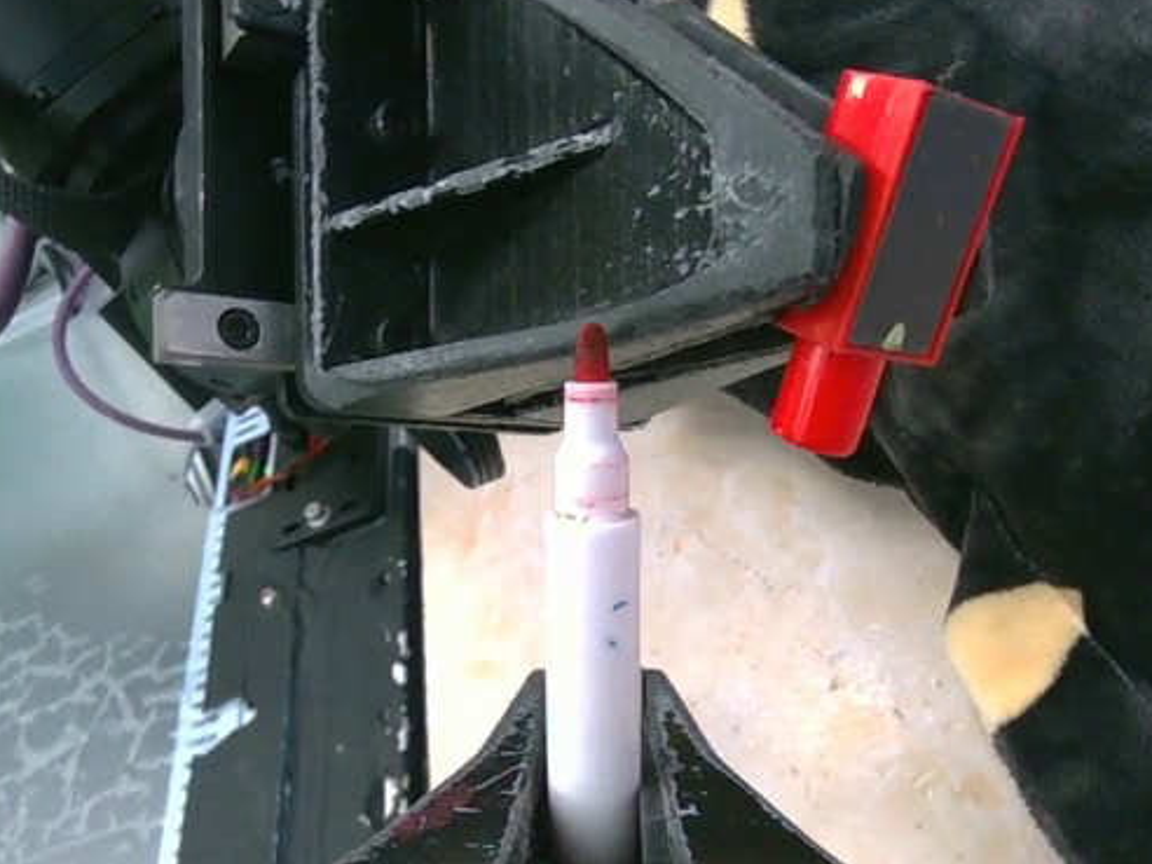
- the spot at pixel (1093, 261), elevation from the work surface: 14 centimeters.
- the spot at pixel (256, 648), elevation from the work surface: 0 centimeters.
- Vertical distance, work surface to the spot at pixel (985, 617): 4 centimeters.
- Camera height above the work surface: 34 centimeters.
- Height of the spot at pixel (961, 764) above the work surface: 0 centimeters.
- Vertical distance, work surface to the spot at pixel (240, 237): 28 centimeters.
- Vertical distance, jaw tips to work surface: 22 centimeters.
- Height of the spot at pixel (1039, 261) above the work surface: 14 centimeters.
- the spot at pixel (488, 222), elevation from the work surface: 27 centimeters.
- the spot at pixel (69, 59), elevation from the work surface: 29 centimeters.
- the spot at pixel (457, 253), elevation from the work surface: 27 centimeters.
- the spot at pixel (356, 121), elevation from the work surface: 28 centimeters.
